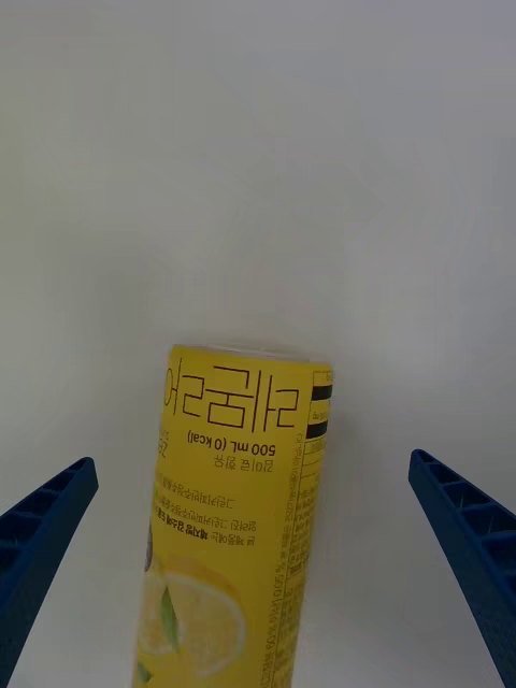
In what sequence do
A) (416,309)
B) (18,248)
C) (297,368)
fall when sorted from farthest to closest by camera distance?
(18,248), (416,309), (297,368)

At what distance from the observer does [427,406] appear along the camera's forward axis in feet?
0.600

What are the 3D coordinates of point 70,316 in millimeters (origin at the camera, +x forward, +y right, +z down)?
(204, -90, -14)

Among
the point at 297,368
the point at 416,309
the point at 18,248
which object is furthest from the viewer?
the point at 18,248

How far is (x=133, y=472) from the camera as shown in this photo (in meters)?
0.201

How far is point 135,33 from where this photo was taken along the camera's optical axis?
0.199m

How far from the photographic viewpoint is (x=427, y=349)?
18.3 cm

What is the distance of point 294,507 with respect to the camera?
5.56 inches

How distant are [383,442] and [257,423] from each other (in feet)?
0.259

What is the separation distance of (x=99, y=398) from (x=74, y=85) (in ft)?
0.501

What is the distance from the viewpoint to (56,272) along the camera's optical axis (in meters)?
0.205

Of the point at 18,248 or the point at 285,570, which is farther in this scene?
the point at 18,248

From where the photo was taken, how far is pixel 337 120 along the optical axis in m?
0.190

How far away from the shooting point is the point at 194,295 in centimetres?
19.8

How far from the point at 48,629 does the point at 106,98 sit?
0.261 metres

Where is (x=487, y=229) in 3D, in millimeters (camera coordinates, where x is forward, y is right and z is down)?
(181, 99, -50)

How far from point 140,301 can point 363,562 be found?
157 mm

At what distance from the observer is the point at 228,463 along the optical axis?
0.134 meters

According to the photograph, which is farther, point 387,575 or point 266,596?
point 387,575

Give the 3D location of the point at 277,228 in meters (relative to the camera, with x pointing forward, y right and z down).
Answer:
(0.193, 0.010, -0.054)

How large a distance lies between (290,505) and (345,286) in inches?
3.85

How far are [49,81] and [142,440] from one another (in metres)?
0.182

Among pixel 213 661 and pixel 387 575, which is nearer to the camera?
pixel 213 661
